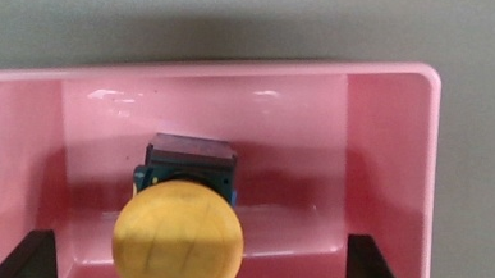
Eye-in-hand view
Which way, left or right, should you tell someone standing in front of the camera and facing it to turn so the pink tray @ <388, 128> is straight ahead?
1) right
2) left
2) left
To bring the pink tray @ <388, 128> to the middle of the view, should the viewport pan right or left?
1) right
2) left
1) right
